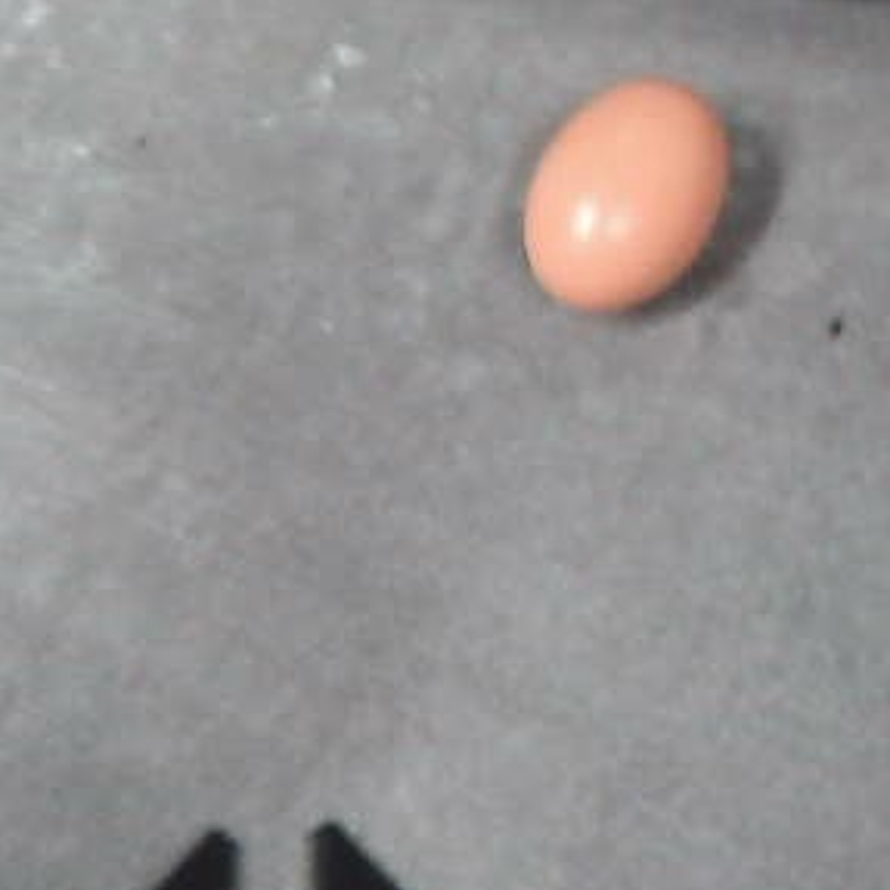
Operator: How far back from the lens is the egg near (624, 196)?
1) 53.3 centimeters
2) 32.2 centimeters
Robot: 2)
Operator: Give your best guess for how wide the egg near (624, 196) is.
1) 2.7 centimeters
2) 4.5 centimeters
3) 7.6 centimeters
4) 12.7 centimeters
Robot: 2)
